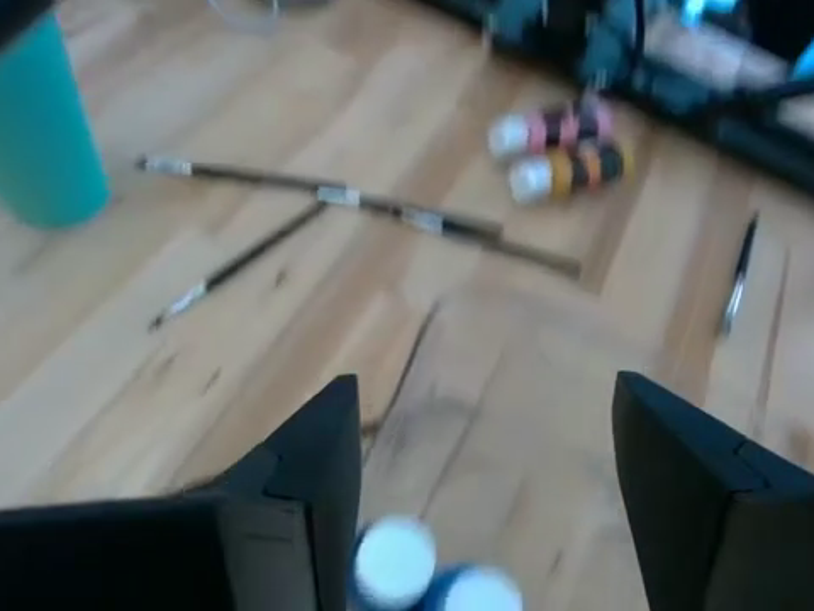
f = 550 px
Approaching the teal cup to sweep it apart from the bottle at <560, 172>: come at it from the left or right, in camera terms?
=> right
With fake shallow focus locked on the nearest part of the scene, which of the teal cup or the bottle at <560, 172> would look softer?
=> the bottle
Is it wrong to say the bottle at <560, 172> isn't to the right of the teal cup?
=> yes
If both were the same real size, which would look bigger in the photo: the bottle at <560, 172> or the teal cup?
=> the teal cup
